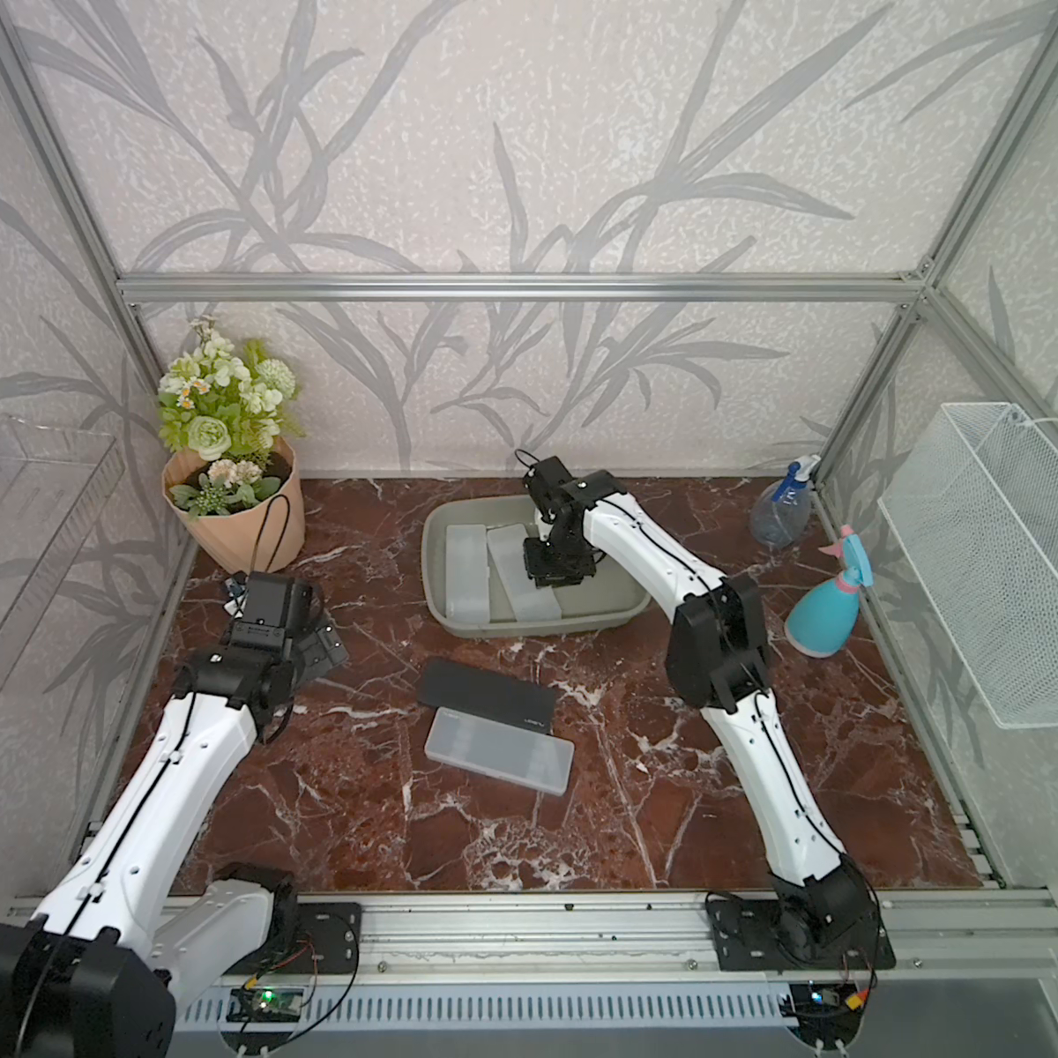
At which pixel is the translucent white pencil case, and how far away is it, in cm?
(465, 572), 106.6 cm
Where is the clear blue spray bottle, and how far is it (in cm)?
(781, 505), 106.4 cm
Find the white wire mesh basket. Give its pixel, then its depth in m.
(1029, 607), 0.788 m
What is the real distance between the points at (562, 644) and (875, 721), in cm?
45.7
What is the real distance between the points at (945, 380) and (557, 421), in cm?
59.5
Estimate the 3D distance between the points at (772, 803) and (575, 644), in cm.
39.2
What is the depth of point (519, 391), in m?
1.135
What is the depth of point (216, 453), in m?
0.919
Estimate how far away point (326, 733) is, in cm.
91.6
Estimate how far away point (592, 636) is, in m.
1.015
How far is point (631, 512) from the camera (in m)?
0.757
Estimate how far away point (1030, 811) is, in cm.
80.9
